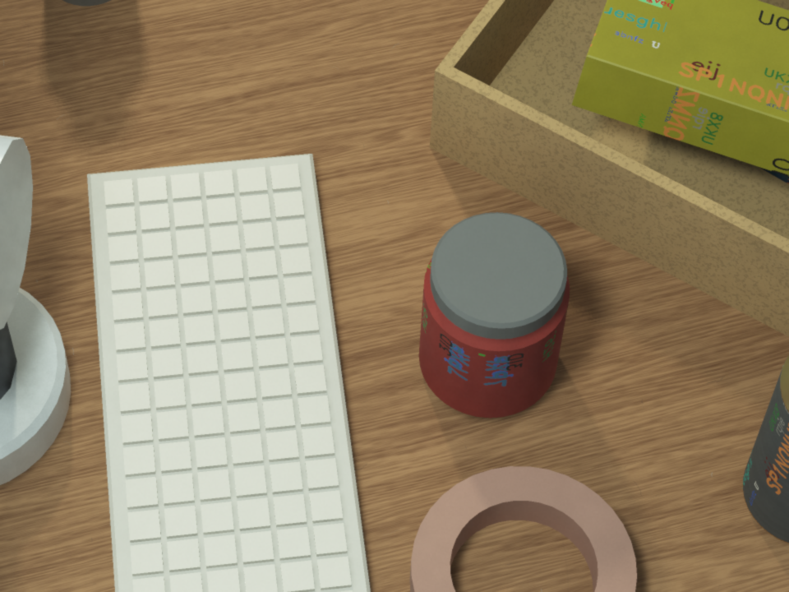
Using depth, how far is the jar at pixel 493,315 from the keyboard at pixel 223,381? Spell it out. Sixteen centimetres.
Depth of the keyboard at pixel 223,381 from the viewer? Spell it out. One hundred seventeen centimetres.
What's the depth to the jar at pixel 493,315? Spell it out. One hundred ten centimetres.
Need depth of the spot at 645,32 from the camera. Spell it out. One hundred twenty centimetres.
What distance separates the spot at 705,332 from the camera? Spell it out. One hundred twenty-one centimetres.
Distance between the spot at 626,193 and the spot at 173,308 please
Spell it out. Twenty-six centimetres.
distance from camera to the spot at 173,308? Spell it out. One hundred nineteen centimetres.
